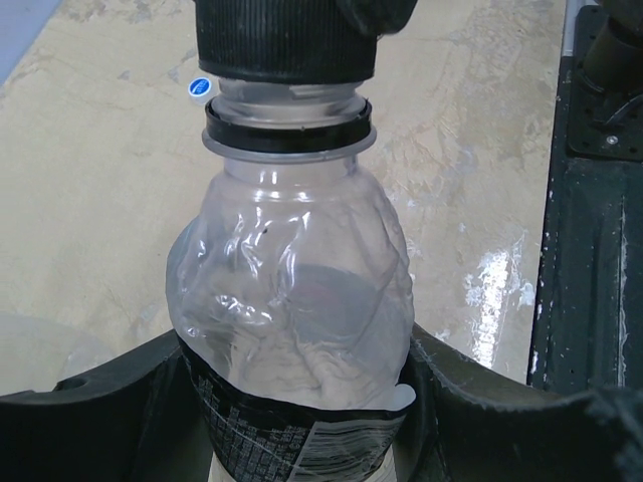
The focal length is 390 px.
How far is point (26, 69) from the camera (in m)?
0.541
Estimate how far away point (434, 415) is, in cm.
7.5
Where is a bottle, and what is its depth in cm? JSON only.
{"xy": [291, 298], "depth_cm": 6.9}
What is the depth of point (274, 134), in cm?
6.4
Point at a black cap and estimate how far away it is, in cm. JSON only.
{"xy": [295, 42], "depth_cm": 5.6}
